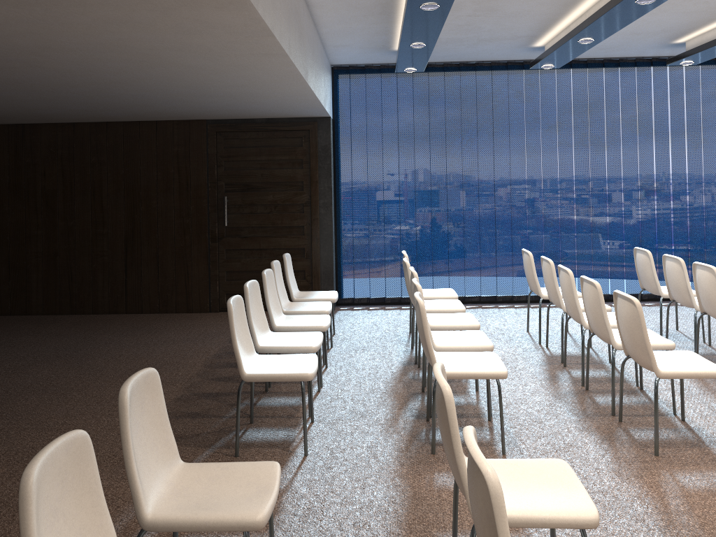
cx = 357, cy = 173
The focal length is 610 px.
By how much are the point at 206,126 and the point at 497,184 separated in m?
3.81

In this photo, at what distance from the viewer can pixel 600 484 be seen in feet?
10.6

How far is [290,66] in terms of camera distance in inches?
173

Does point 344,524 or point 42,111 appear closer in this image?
point 344,524

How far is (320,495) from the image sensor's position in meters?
3.17

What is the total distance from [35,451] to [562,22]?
5613 mm

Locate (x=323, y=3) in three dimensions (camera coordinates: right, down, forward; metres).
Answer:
(-0.30, -1.46, 5.26)

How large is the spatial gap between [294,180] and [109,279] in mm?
2670

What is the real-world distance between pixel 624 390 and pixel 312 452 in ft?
8.15

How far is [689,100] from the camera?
7.85 m

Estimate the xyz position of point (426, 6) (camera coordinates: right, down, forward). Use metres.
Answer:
(0.51, -1.24, 4.54)

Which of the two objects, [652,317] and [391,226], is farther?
[391,226]

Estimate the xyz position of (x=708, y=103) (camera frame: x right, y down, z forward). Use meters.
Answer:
(4.50, -0.91, 7.86)

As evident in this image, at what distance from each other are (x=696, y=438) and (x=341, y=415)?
2.25 m

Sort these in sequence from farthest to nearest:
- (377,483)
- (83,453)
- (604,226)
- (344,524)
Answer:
(604,226) > (377,483) > (344,524) > (83,453)

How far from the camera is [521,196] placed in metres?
7.93

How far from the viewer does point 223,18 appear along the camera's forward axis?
3114 millimetres

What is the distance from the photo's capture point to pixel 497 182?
7.92 metres

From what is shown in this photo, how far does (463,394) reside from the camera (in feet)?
15.2

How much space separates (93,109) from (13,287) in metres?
2.93

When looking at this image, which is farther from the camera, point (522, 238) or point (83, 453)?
point (522, 238)

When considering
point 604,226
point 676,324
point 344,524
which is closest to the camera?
point 344,524

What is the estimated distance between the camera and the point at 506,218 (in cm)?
793
